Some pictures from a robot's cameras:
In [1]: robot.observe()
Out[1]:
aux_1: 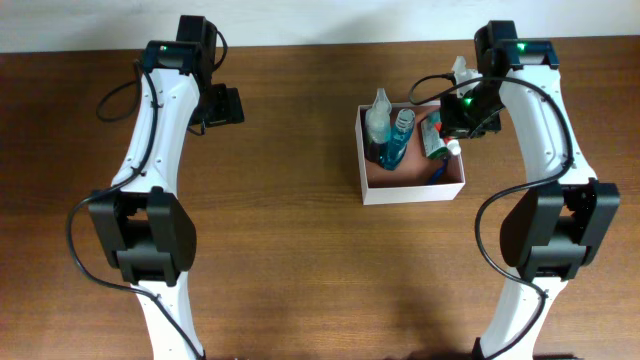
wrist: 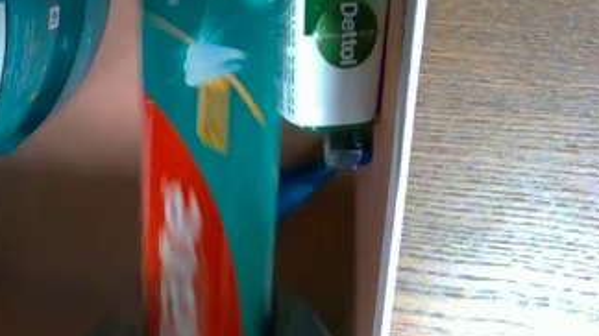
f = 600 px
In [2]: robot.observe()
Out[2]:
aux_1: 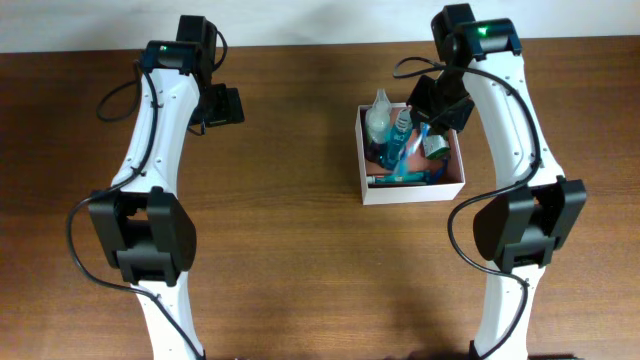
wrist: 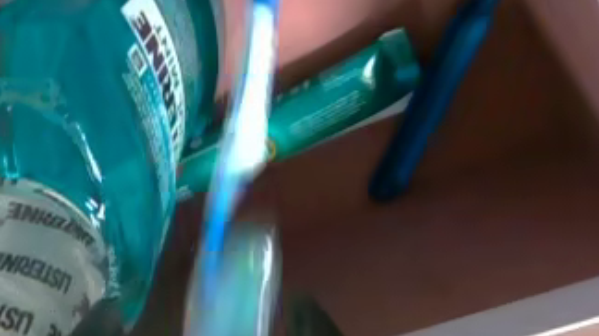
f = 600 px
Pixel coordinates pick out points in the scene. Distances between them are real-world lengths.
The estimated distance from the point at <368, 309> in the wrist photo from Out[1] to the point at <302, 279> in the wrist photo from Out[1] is 9 cm.
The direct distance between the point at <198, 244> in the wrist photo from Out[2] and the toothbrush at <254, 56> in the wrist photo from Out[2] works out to 9 cm.
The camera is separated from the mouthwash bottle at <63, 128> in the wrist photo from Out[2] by 10 cm.
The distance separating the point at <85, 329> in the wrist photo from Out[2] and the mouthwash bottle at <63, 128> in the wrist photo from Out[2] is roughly 4 cm.
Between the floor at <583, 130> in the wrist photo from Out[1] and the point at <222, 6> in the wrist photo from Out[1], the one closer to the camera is the point at <222, 6> in the wrist photo from Out[1].
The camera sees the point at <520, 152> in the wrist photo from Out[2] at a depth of 25 cm.
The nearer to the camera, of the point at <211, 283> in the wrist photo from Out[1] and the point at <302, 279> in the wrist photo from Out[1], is the point at <211, 283> in the wrist photo from Out[1].
